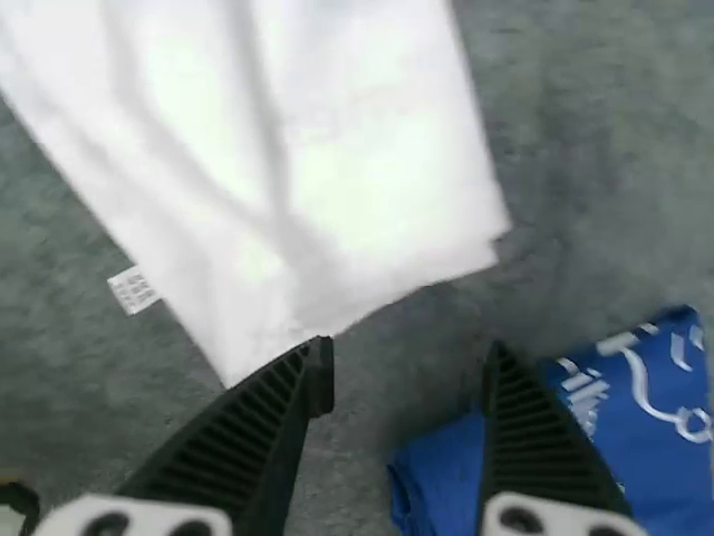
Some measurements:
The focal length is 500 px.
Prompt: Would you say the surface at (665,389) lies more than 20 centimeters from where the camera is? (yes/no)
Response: yes

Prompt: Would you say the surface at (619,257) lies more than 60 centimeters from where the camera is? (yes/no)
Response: no

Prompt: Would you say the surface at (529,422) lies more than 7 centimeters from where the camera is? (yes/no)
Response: yes

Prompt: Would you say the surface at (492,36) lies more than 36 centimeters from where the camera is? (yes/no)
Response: no

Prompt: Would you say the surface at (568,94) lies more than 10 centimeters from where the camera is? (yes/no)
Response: yes

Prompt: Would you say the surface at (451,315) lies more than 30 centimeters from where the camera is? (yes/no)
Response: no

